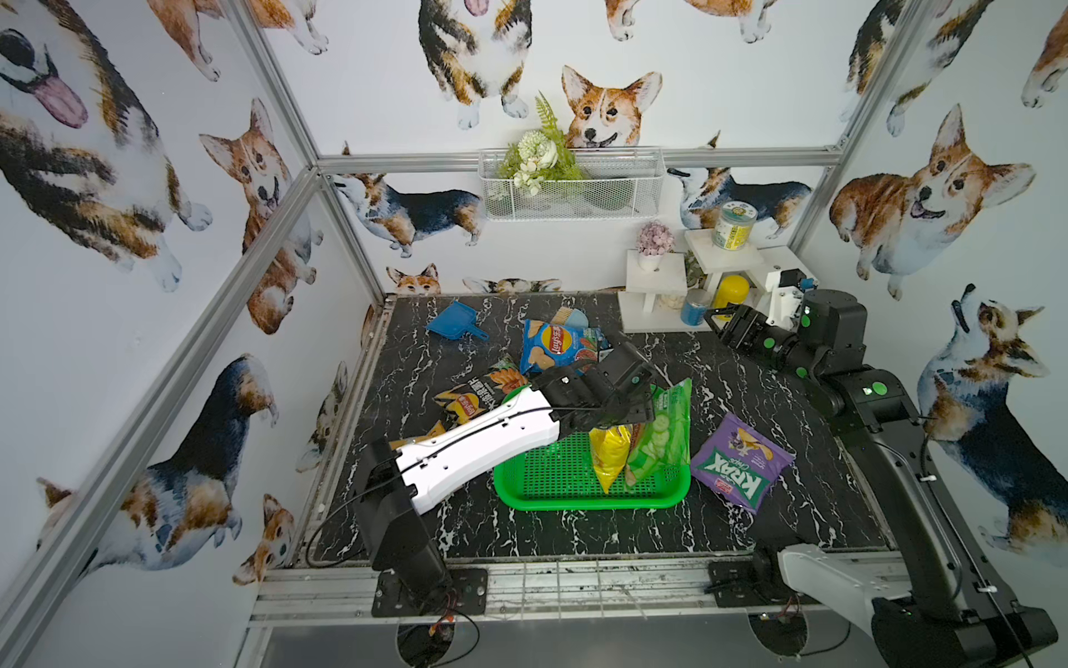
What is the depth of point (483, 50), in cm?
79.6
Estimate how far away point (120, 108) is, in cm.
53.0
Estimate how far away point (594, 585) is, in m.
0.77
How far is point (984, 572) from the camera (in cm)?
38.3
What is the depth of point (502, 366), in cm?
100.1
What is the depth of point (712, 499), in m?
0.86
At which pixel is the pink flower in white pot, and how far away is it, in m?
(653, 239), 0.998 m
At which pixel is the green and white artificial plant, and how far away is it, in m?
(541, 155), 0.792 m
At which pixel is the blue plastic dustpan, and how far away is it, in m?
(458, 320), 1.197 m
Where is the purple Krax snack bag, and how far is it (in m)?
(741, 463), 0.872 m
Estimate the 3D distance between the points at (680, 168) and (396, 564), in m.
0.96
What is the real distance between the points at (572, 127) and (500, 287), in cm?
51.9
